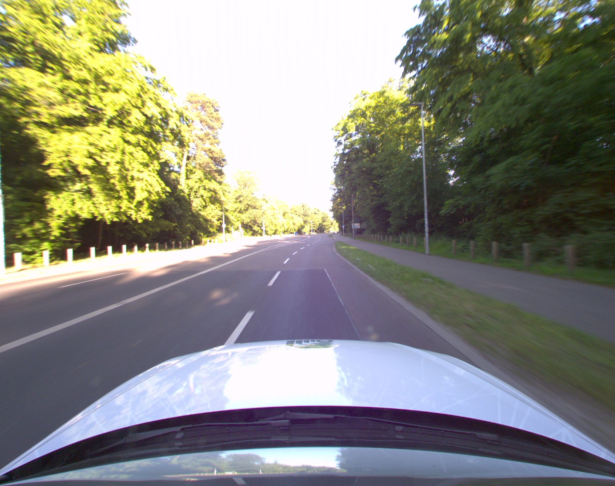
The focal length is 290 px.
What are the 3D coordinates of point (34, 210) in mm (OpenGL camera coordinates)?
(-16717, 2019, -17521)

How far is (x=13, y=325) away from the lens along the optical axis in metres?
5.03

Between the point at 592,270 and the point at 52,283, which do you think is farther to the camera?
the point at 52,283

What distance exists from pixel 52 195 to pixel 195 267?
10.7m

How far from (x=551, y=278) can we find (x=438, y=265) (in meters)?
3.99

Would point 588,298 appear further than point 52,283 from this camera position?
No

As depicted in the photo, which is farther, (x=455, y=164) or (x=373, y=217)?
(x=373, y=217)

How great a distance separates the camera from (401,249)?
70.6 ft

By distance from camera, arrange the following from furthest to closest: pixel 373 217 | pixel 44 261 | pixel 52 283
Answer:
pixel 373 217
pixel 44 261
pixel 52 283

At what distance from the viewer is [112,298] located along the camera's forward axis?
7044mm

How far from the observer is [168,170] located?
3618 cm

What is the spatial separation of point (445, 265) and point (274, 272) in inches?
269

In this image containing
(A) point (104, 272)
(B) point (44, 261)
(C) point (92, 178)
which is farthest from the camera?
(C) point (92, 178)

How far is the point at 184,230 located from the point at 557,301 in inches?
1462

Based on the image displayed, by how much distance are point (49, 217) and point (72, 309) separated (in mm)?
14986

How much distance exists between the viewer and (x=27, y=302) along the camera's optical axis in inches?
264

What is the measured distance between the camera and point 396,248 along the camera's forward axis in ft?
74.9

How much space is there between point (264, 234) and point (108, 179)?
58.3 m

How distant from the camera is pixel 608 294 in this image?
6243 mm

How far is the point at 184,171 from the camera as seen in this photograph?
38.2m

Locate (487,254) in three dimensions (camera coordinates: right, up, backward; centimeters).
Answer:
(849, -51, -1379)

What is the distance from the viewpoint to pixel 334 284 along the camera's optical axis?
27.7ft

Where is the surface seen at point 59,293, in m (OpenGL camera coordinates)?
(-6.50, -1.30, -7.61)
